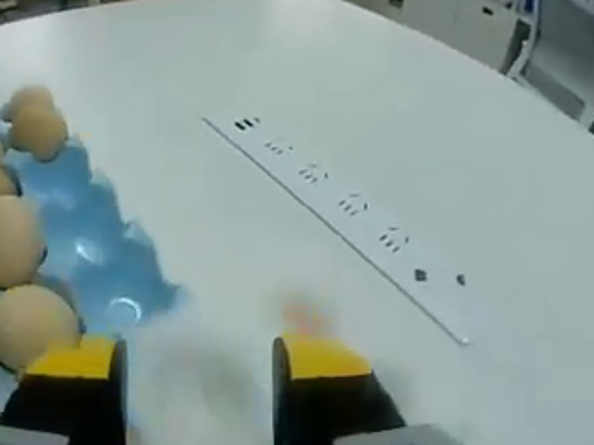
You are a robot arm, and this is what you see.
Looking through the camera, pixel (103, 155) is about 0.27 metres away.
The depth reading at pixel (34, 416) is 0.06 metres.
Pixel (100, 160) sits 0.26 metres from the camera.
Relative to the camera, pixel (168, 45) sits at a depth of 0.45 metres.
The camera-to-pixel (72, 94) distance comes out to 0.32 metres.
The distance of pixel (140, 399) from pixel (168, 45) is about 0.46 metres.
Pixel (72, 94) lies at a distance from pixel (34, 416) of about 0.36 metres.
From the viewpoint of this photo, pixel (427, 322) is 0.22 metres away.
